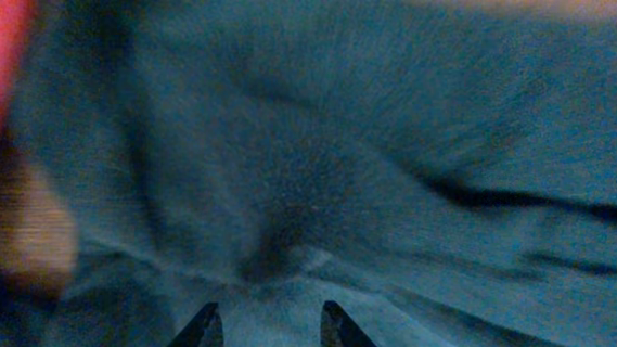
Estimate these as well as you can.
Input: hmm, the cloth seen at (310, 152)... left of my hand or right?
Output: right
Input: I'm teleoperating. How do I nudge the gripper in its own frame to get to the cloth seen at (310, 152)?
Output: 0.013m to the right, then 0.033m up, then 0.043m forward
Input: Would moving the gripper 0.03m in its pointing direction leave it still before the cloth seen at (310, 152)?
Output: yes
